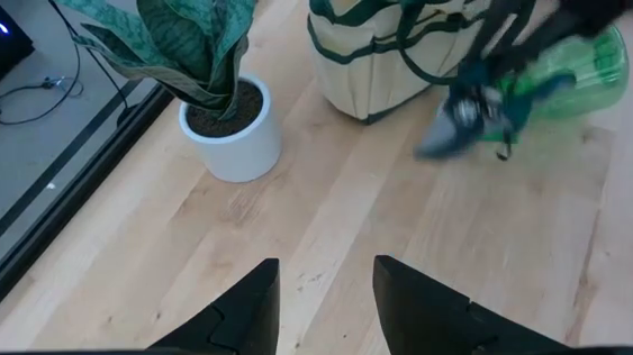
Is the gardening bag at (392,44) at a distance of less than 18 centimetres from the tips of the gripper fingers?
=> no
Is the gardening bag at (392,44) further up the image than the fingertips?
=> yes
